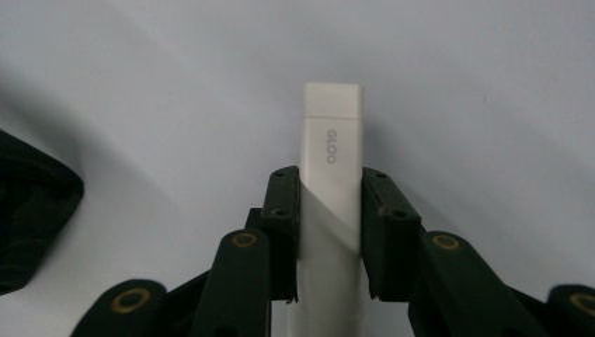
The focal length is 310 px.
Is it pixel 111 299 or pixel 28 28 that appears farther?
pixel 28 28

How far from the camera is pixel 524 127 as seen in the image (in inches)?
5.25

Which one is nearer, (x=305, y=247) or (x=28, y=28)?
(x=305, y=247)

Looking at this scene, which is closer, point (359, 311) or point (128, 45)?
point (359, 311)

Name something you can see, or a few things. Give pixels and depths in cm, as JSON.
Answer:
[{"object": "white glue stick", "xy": [334, 120], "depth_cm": 9.0}]

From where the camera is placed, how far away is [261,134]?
13.7cm

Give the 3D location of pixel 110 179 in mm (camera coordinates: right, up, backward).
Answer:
(-84, -5, -137)

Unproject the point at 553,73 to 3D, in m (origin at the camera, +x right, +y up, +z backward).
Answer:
(0.115, 0.042, -0.135)

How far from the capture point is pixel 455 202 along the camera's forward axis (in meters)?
0.131

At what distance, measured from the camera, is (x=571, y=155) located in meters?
0.131

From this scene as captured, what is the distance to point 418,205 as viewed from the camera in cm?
13.1

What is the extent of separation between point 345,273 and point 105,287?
0.359ft

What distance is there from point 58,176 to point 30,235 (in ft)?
0.081

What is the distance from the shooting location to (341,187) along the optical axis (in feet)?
0.288

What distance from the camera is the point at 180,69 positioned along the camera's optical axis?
142 millimetres

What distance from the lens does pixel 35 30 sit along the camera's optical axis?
0.147m

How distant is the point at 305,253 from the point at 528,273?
4.11 inches
